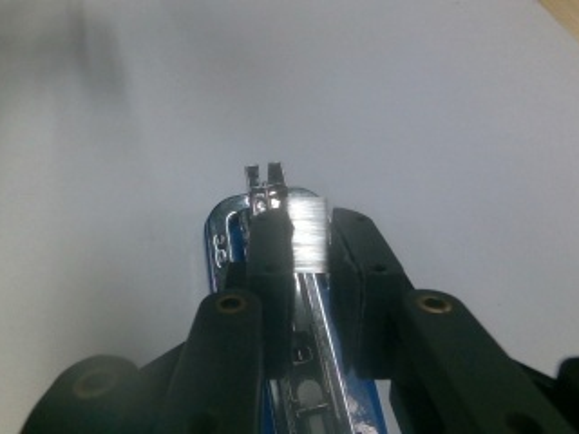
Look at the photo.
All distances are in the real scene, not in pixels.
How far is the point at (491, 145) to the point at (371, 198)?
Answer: approximately 7.6 cm
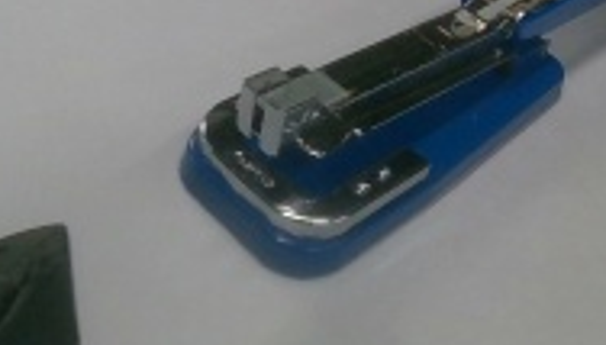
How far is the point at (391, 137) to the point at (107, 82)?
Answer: approximately 9.1 cm
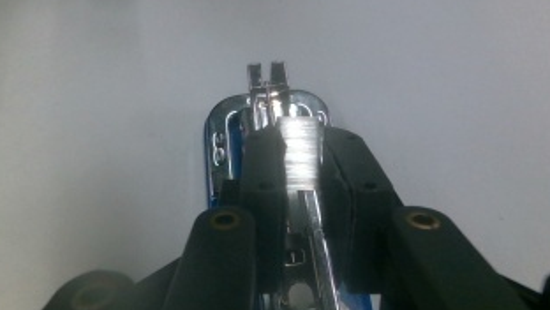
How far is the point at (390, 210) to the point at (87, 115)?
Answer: approximately 15.6 cm
